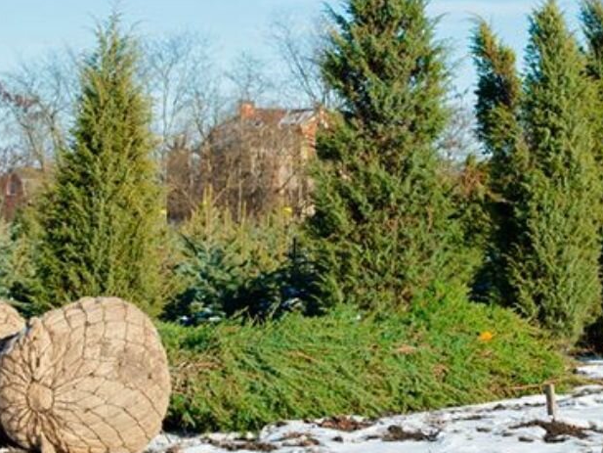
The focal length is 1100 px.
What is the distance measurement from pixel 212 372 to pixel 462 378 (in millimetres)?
2018

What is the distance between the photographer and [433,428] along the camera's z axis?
7536 mm

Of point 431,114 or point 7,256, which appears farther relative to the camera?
point 7,256

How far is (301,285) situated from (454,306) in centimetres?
225

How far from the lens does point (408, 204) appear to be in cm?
1043

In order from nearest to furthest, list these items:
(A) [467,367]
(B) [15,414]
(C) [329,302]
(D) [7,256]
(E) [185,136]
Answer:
(B) [15,414]
(A) [467,367]
(C) [329,302]
(D) [7,256]
(E) [185,136]

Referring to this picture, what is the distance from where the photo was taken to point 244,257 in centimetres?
1364

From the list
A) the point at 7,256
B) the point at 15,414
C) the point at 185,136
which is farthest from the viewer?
the point at 185,136

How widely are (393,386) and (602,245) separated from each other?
444 cm

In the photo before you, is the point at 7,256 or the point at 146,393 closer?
the point at 146,393

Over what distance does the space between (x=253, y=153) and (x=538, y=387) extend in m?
30.1

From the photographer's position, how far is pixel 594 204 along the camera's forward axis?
36.7 feet

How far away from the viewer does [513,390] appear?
29.1ft

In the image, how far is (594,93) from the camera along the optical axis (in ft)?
38.2

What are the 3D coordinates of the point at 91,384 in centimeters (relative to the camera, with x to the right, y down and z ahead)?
(-134, 100, 712)

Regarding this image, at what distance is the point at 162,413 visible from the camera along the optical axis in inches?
290

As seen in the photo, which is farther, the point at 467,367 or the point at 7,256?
the point at 7,256

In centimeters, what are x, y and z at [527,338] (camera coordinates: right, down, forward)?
(194, 96, 945)

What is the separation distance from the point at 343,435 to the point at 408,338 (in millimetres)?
1559

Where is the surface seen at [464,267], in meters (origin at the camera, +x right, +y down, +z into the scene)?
(1.58, 0.40, 10.64)

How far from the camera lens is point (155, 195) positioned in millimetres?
10937

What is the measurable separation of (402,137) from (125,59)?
116 inches

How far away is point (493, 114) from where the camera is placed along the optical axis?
11443mm
